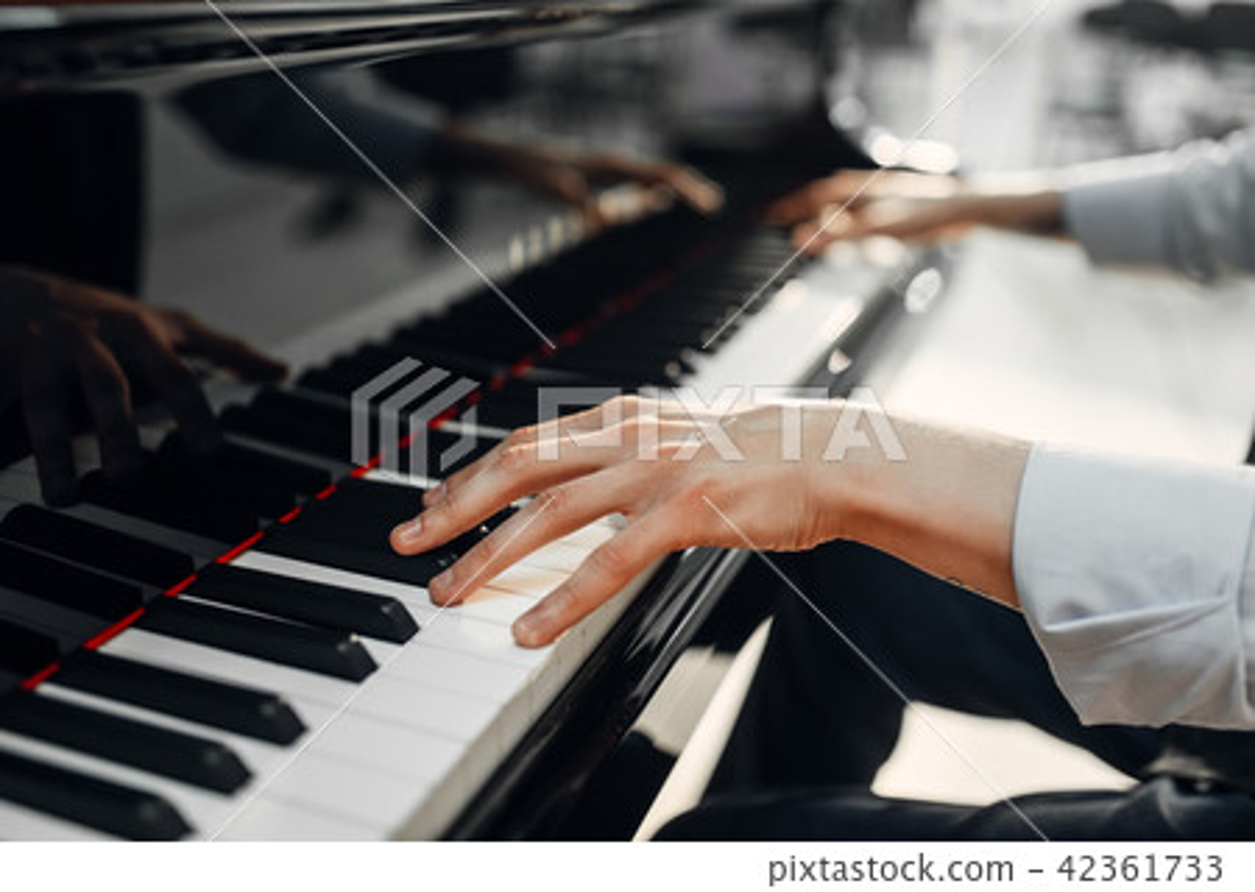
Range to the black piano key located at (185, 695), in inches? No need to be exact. Around 22 inches
